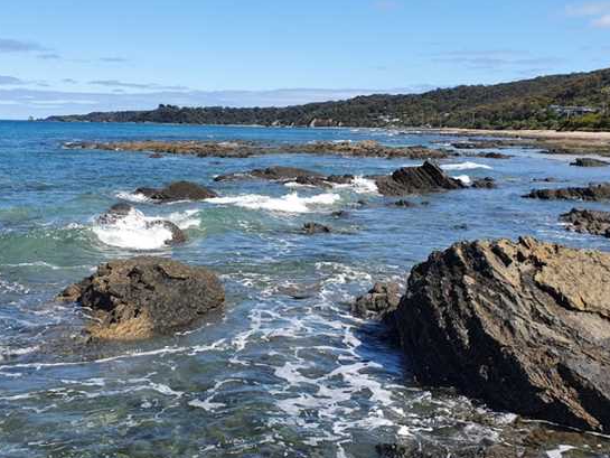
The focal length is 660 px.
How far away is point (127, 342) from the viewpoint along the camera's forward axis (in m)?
12.4

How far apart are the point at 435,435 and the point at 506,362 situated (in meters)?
1.80

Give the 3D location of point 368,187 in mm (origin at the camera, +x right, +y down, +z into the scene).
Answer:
(3924, -2540, 40978)

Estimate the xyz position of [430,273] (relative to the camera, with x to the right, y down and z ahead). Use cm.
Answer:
(231, 83, 1222)

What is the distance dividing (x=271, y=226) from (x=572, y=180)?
2678cm

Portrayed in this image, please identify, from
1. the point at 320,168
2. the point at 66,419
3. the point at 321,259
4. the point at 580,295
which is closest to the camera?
the point at 66,419

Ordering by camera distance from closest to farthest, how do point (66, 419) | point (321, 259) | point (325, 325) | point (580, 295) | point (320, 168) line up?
point (66, 419), point (580, 295), point (325, 325), point (321, 259), point (320, 168)

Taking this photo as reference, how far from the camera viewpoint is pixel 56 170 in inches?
1909

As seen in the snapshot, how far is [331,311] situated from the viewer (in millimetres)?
14949

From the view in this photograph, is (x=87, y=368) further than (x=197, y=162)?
No

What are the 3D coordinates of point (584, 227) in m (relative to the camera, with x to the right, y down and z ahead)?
(10.82, -0.04, 25.81)

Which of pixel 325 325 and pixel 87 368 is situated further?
pixel 325 325

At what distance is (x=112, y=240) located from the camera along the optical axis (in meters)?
22.3

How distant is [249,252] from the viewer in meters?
21.5

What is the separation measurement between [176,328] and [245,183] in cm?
2912

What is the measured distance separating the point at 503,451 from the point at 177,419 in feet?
14.6

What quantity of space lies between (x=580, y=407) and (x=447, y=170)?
4548 cm

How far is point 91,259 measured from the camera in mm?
19778

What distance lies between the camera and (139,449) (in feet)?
27.7

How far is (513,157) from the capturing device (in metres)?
68.9

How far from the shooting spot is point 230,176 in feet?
144

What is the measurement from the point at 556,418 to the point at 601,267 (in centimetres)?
358

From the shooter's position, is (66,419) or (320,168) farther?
(320,168)
